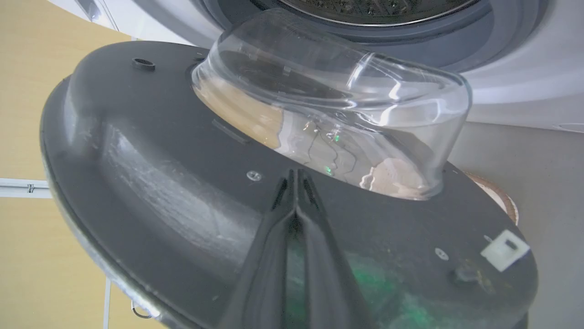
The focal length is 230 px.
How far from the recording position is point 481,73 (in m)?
0.266

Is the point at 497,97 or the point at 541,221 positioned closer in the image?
the point at 497,97

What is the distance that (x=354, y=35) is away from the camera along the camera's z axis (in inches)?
15.54

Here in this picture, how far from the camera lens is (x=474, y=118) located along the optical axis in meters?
0.461

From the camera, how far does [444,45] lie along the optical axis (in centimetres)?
27.9

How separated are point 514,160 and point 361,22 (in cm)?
43.0

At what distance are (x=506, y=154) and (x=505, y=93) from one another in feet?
0.896

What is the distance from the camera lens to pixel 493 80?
0.274 metres

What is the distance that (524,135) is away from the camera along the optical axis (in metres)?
0.449

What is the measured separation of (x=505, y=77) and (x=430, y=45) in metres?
0.097

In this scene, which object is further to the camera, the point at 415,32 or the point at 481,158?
the point at 481,158

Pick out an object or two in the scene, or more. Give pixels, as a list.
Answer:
- clear glass bowl (342,105)

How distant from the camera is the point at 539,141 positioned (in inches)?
16.93

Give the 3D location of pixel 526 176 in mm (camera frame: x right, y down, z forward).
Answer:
(484, 30, 443)

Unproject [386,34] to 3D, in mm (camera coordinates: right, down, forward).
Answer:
(158, -210, 369)

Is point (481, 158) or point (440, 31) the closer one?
point (440, 31)

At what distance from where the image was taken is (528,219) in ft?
1.426

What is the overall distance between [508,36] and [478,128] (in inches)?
16.25
